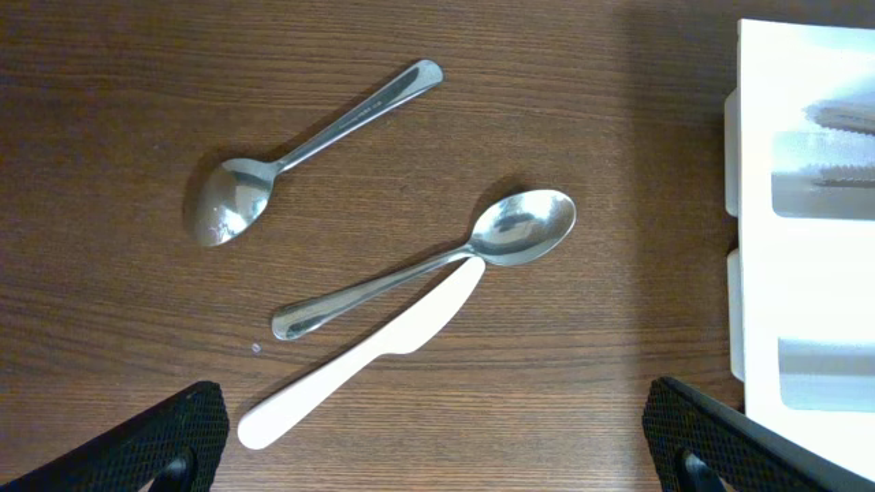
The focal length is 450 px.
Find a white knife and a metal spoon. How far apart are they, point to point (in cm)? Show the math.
White knife: pixel (275, 416), depth: about 25.9 cm
Metal spoon: pixel (527, 223), depth: about 27.6 cm
Difference across the image: about 18.8 cm
Depth difference = 27.6 - 25.9 = 1.7 cm
Distance = sqrt(difference across the image^2 + depth difference^2) = sqrt(18.8^2 + 1.7^2) = 18.9 cm
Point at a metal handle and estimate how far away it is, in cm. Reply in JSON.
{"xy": [420, 77], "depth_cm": 28.7}
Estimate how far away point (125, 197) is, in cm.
26.9
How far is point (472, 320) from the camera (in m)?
0.27
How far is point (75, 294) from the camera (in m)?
0.26
